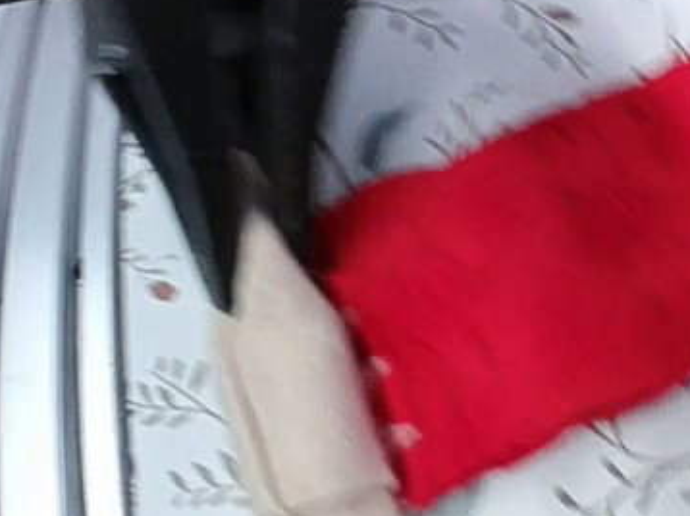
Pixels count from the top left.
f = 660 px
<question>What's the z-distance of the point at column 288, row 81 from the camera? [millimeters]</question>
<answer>127</answer>
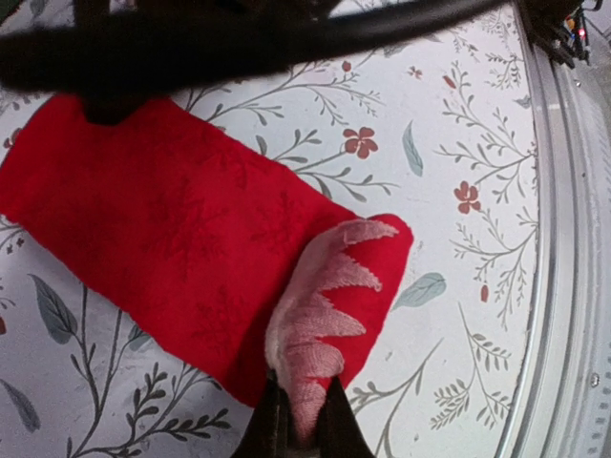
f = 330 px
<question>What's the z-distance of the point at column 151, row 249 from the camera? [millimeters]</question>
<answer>103</answer>
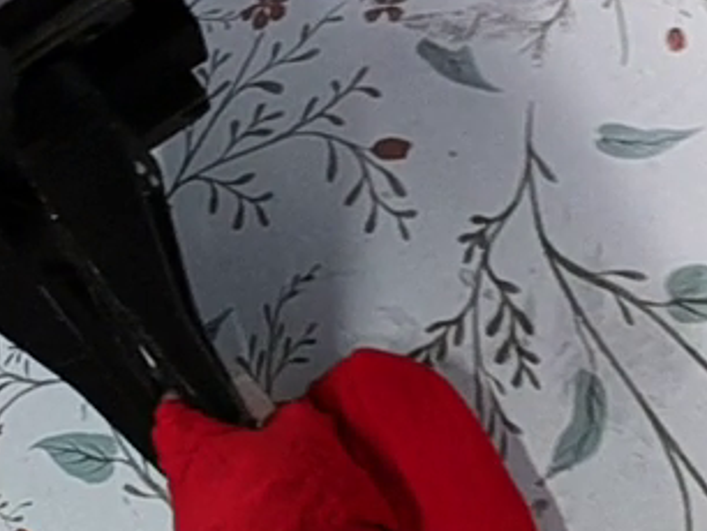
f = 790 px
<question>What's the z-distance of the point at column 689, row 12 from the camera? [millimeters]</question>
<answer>197</answer>
